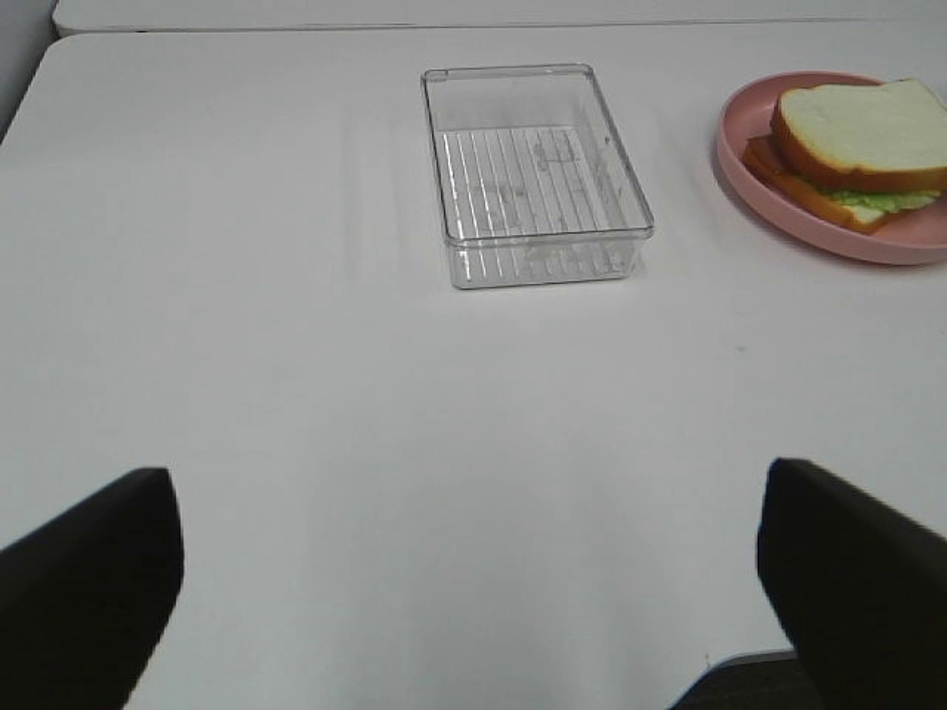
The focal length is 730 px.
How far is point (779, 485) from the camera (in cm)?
11.5
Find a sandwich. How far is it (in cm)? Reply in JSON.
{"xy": [858, 147], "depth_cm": 50.7}
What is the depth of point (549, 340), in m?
0.460
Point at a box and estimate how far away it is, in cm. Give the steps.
Location: (533, 170)
Edges: (438, 186), (628, 159)
Size in pixels = √((628 - 438)² + (186 - 159)²) = 192 px
Actual size ≈ 14.2 cm
Depth = focal length × actual size / size in pixels = 730 × 14.2 / 192 = 54.0 cm
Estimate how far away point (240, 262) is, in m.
0.491
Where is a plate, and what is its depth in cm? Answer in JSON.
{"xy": [799, 207], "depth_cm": 53.8}
